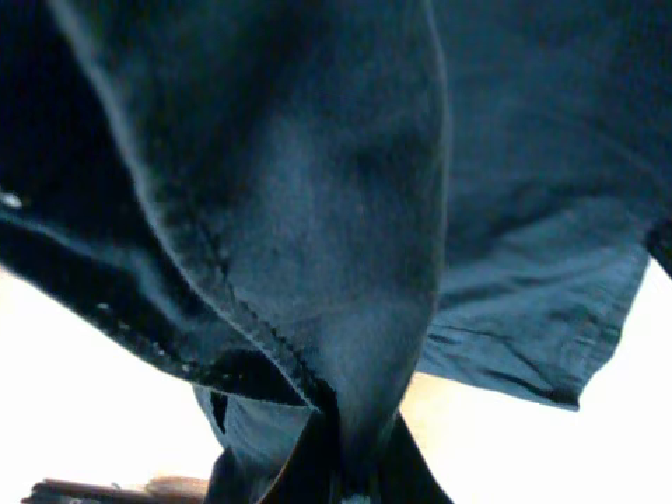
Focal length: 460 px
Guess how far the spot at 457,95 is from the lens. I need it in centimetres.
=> 24.4cm
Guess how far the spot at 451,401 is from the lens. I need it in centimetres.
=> 33.1cm
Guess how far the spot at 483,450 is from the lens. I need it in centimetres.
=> 34.5cm
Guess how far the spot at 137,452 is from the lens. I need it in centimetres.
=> 40.5cm
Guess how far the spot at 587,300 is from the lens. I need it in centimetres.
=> 27.5cm
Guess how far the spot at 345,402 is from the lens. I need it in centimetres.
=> 8.1cm
